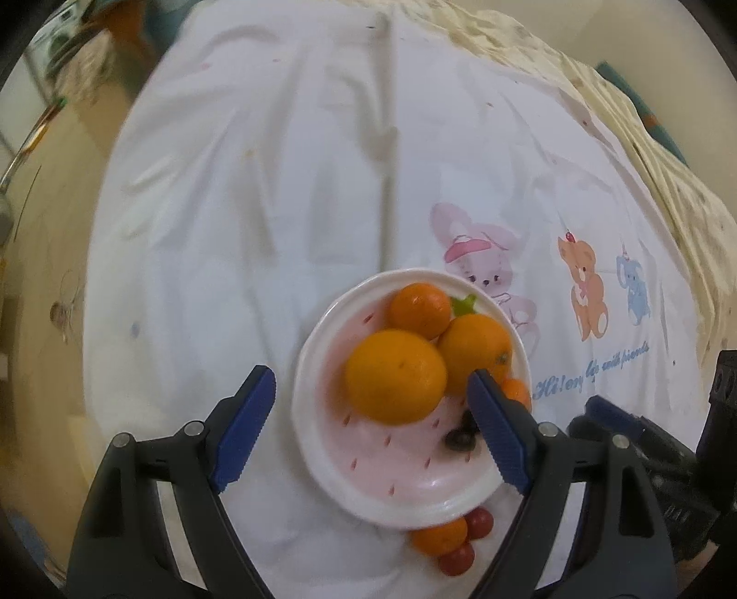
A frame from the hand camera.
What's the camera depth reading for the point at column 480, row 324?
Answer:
About 0.184 m from the camera.
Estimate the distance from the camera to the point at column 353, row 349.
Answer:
It's about 0.195 m away.
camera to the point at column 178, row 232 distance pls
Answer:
Roughly 0.163 m from the viewpoint.
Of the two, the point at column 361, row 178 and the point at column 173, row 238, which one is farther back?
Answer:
The point at column 361, row 178 is farther.
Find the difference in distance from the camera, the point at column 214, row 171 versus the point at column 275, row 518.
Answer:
Just about 0.049 m.
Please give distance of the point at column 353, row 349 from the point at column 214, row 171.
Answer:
Around 0.180 m, point to point.
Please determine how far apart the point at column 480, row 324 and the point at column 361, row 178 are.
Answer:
They're about 0.156 m apart.
